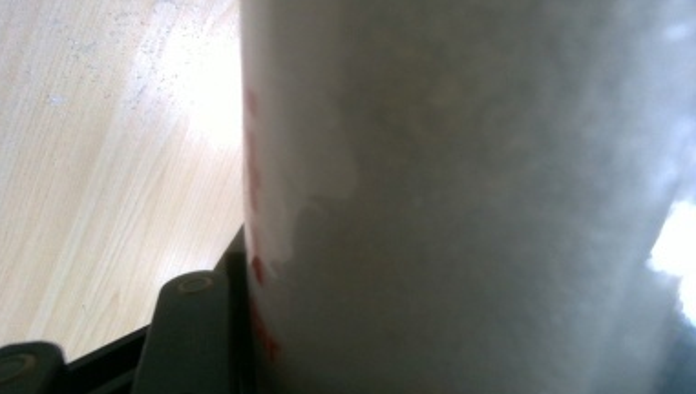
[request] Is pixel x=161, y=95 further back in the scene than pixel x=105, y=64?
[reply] yes
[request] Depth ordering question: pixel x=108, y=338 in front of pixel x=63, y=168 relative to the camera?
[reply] no
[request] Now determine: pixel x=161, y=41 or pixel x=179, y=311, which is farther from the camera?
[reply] pixel x=161, y=41
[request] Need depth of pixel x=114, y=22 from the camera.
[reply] 191 mm
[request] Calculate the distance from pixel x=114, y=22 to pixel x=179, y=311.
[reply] 181 mm
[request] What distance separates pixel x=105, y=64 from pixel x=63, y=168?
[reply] 56 mm
